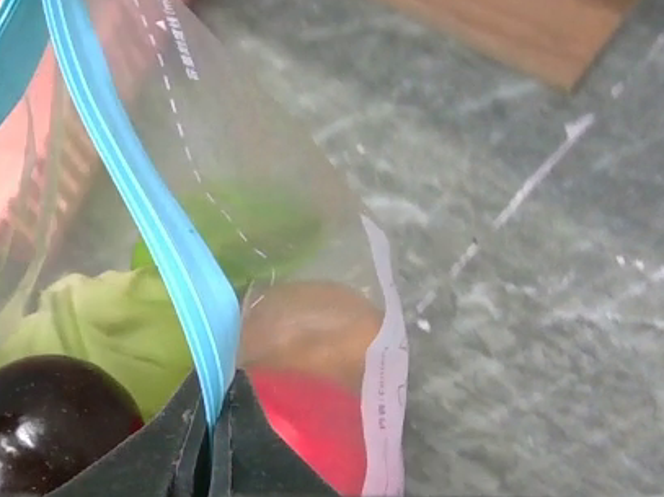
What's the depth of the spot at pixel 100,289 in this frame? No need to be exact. Close to 25 cm.
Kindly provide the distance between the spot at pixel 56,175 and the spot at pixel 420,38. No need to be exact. My estimate is 27 cm.
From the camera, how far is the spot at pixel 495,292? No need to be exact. 44 cm.
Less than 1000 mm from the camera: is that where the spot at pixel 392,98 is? Yep.
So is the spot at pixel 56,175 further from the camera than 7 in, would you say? Yep.
